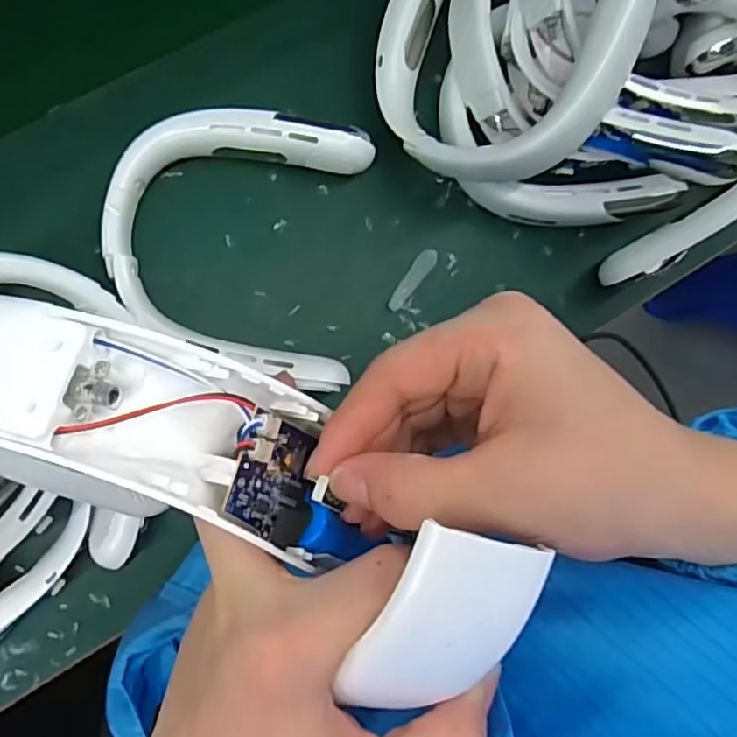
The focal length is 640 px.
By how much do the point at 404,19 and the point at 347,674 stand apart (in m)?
0.502

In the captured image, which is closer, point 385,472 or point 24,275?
point 385,472

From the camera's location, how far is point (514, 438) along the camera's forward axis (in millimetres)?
181

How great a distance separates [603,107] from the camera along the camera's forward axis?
0.464 metres

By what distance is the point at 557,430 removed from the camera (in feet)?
0.589

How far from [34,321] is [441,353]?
11.5cm

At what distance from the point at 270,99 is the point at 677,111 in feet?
1.057

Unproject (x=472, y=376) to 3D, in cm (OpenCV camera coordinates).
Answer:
(2.9, 0.2, 18.7)

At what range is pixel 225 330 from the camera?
52.5 centimetres

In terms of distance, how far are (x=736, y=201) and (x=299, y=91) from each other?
364 millimetres

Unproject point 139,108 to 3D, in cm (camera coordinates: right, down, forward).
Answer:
(-19.2, -21.8, 51.9)

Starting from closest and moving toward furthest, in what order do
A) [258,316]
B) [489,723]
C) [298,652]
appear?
[298,652], [489,723], [258,316]

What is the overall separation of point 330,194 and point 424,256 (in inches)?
3.82

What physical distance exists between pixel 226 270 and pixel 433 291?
0.181m

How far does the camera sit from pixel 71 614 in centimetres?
49.6

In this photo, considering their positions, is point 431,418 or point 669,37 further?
point 669,37

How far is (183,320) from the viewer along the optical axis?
51.3 cm

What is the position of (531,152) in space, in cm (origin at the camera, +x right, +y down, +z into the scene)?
(11.8, -15.8, 47.6)

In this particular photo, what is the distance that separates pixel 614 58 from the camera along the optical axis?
43.5cm

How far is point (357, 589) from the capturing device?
18.1cm

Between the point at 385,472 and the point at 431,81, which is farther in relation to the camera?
the point at 431,81

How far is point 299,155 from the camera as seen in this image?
49.9cm

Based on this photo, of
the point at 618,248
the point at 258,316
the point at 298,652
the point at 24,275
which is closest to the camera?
the point at 298,652
